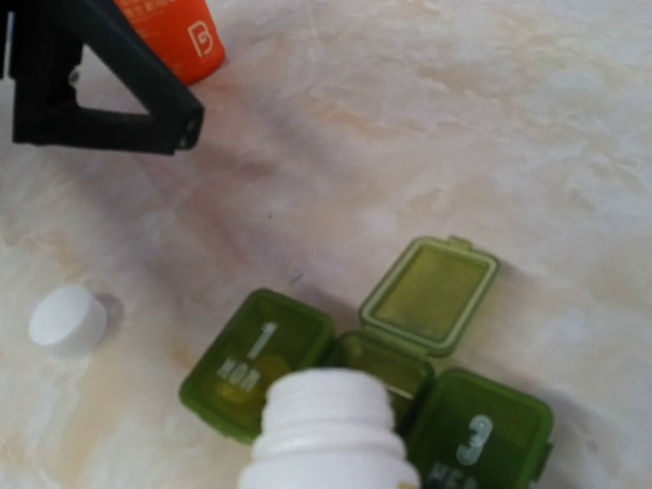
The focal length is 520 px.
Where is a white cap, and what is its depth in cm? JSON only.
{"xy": [68, 320], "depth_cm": 18.0}
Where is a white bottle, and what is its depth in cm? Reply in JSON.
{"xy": [327, 438], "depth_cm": 8.3}
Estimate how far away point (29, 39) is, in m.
0.15
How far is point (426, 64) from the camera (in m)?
0.26
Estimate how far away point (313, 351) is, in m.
0.13
